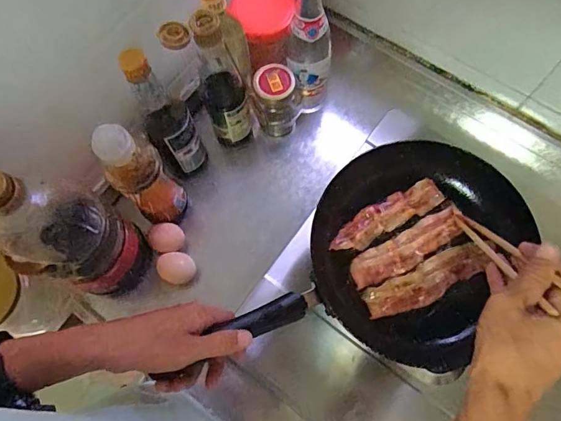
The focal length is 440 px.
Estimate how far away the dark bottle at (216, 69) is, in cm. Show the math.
Opposite edges: (207, 9), (233, 147)
Physical size ≈ 19.8 cm
Size in the image = √((233 − 207)² + (147 − 9)²) = 140 px
Depth = focal length × physical size ÷ size in the image = 440 × 19.8 ÷ 140 = 62.2 cm
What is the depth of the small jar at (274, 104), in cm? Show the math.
Opposite edges: (272, 63), (282, 137)
Physical size ≈ 11.3 cm
Size in the image = √((282 − 272)² + (137 − 63)²) = 75 px
Depth = focal length × physical size ÷ size in the image = 440 × 11.3 ÷ 75 = 66.3 cm
